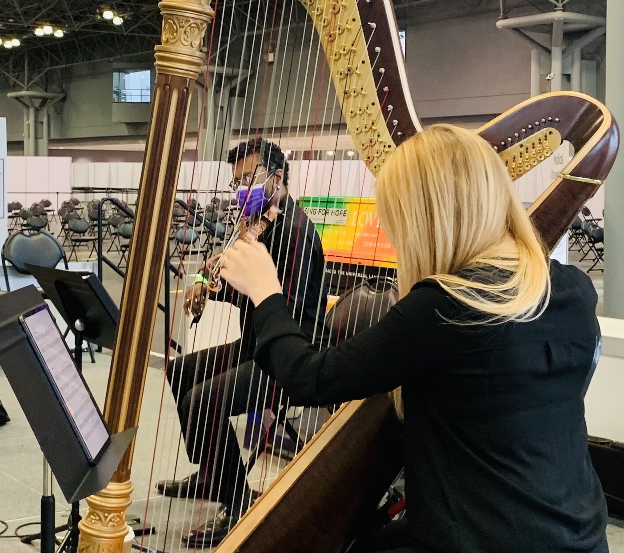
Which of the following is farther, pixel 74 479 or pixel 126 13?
pixel 126 13

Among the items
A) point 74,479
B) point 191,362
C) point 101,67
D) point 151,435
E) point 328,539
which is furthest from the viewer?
point 101,67

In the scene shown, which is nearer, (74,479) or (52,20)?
(74,479)

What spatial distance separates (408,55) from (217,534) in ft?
51.0

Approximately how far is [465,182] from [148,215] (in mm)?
548

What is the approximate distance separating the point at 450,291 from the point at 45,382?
57 centimetres

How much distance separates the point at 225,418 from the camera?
129 inches

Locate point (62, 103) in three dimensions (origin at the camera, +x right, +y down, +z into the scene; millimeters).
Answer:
(-6067, -4201, 25824)

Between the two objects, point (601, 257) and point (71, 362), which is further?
point (601, 257)

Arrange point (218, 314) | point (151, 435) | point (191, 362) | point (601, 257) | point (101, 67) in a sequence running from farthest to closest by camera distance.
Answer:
point (101, 67)
point (601, 257)
point (218, 314)
point (151, 435)
point (191, 362)

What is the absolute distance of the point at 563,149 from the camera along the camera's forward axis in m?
2.21

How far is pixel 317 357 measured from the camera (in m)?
1.60

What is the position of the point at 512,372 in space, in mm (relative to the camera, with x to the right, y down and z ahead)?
(283, 136, 1543)

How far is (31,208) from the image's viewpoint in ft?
51.6

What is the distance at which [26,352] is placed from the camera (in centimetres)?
144

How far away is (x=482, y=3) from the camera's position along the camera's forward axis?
17.4 metres

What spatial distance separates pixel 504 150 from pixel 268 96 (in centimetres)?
43

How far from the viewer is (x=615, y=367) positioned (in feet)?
12.5

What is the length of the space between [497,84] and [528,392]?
16276mm

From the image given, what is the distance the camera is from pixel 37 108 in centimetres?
2578

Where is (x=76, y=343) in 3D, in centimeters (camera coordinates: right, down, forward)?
(-68, 19, 307)

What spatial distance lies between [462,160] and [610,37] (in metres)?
5.15

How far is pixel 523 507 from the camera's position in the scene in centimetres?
155
